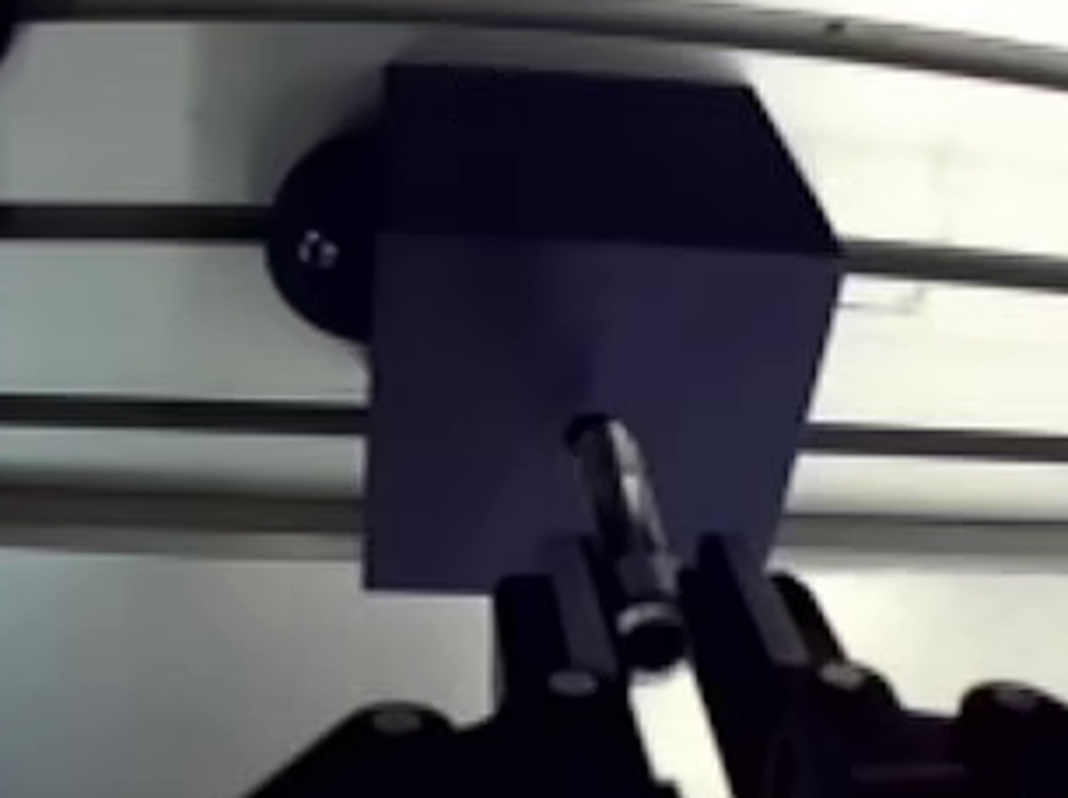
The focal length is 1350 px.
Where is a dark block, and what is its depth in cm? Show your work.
Location: (611, 267)
Opposite edges: (377, 326), (821, 347)
Size in pixels = √((821 - 377)² + (347 - 326)²) = 444 px
True size ≈ 7.2 cm
Depth = focal length × true size / size in pixels = 1350 × 7.2 / 444 = 21.9 cm
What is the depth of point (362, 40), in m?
0.25
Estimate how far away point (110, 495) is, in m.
0.32
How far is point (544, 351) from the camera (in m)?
0.21
